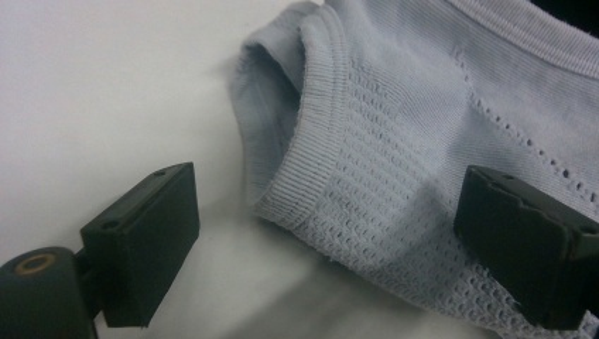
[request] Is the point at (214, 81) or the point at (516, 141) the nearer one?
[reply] the point at (516, 141)
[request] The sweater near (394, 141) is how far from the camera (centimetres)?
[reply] about 10.4 centimeters
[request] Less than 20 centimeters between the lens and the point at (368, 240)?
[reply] yes
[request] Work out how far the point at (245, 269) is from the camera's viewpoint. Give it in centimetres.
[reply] about 10.0 centimeters
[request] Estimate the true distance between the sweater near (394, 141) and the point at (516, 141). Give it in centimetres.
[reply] about 4.6 centimeters
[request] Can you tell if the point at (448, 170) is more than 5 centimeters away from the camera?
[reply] yes
